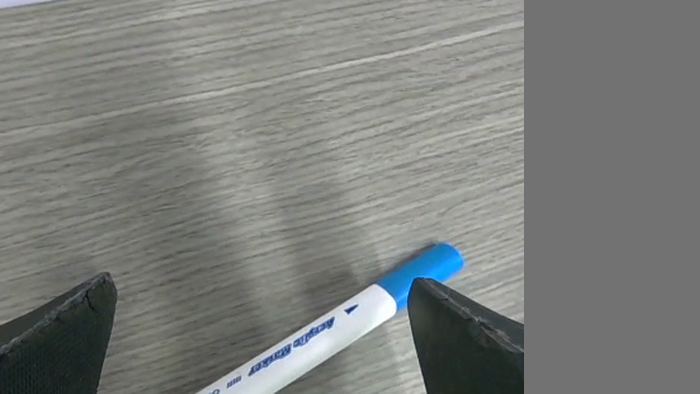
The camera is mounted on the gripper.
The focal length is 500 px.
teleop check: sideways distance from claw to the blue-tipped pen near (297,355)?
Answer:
1.0 centimeters to the right
